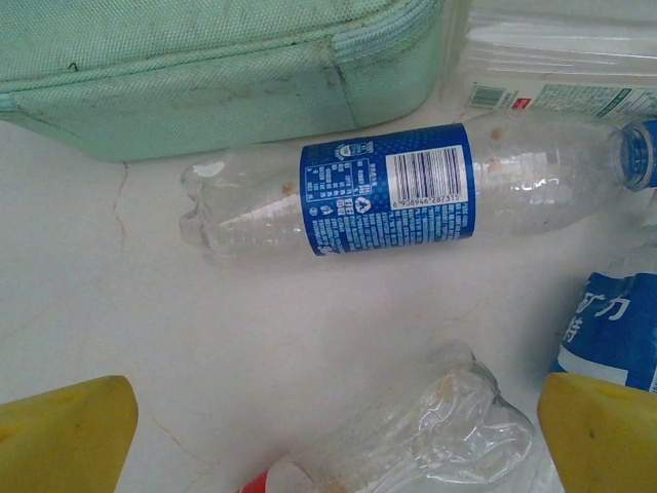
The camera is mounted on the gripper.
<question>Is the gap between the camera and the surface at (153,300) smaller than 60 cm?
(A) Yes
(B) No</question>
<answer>(A)</answer>
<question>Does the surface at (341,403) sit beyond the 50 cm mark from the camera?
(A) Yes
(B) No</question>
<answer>(B)</answer>
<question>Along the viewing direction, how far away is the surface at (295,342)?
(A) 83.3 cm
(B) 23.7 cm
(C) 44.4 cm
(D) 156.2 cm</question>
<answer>(B)</answer>
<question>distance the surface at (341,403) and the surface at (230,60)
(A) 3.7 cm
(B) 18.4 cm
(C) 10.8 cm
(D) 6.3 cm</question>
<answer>(B)</answer>
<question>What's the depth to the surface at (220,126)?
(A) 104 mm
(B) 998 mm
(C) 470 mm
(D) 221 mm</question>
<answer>(D)</answer>
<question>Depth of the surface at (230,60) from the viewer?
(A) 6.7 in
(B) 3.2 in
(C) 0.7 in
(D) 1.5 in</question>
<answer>(A)</answer>
